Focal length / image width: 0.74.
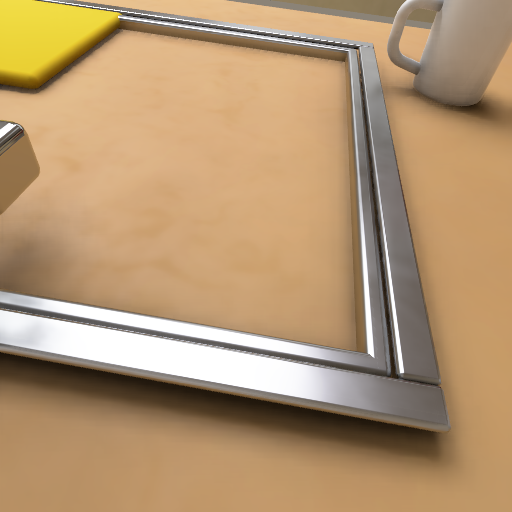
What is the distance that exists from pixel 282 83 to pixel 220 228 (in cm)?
22.0

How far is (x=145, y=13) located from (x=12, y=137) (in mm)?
356

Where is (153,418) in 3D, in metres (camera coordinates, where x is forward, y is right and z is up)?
(0.147, -0.039, -0.062)

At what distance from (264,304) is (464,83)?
309 millimetres

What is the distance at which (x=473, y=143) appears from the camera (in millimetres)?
324

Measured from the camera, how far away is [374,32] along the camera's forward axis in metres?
0.521

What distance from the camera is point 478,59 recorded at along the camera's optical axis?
339mm

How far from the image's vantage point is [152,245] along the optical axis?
0.210 meters

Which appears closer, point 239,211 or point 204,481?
point 204,481

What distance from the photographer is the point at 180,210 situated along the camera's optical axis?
232 mm

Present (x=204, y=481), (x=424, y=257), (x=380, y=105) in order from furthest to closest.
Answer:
(x=380, y=105)
(x=424, y=257)
(x=204, y=481)

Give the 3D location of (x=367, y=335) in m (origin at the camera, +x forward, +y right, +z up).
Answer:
(0.168, 0.049, -0.035)

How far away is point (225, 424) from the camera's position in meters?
0.148

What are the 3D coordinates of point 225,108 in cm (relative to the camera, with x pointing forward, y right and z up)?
(32.9, -2.6, 12.6)

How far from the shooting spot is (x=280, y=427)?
149 millimetres

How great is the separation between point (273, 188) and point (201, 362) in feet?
0.463

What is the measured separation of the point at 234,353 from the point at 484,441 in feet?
0.342

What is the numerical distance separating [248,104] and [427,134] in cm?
15.6

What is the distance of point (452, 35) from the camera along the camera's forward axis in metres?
0.336

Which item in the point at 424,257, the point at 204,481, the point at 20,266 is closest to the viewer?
the point at 204,481

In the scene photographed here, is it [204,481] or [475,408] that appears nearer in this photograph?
[204,481]

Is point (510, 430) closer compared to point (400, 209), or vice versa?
point (510, 430)

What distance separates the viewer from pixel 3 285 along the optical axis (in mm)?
183
